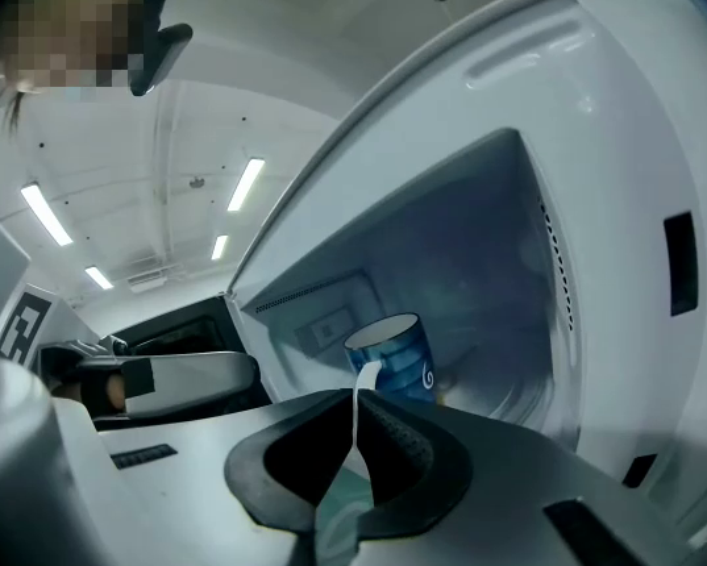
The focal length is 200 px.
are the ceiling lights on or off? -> on
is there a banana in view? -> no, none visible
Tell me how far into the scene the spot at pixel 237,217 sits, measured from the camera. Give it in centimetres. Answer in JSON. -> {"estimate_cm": 435}
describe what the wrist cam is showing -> A gripper is at the handle of a blue mug with a white swirl, in front of an open microwave-like cavity, with lit ceiling lights in the background.
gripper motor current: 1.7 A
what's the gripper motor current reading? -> 1.7 A
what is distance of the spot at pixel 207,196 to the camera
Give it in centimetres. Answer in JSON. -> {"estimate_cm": 316}
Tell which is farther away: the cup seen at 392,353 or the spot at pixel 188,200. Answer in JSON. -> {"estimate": "spot at pixel 188,200"}
